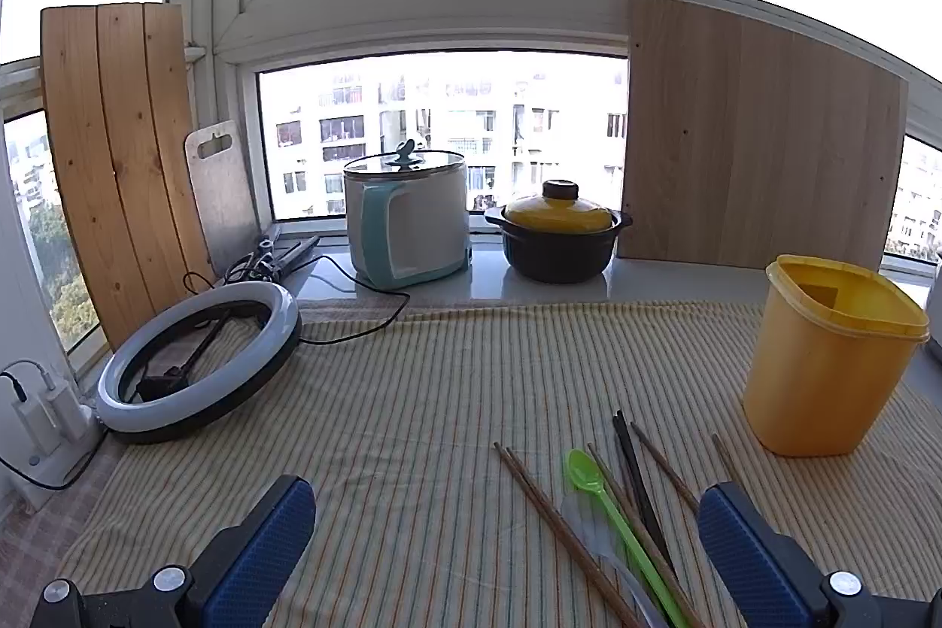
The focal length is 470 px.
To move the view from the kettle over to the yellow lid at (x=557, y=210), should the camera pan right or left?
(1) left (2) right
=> 2
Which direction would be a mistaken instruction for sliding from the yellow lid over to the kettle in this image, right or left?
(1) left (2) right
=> 2
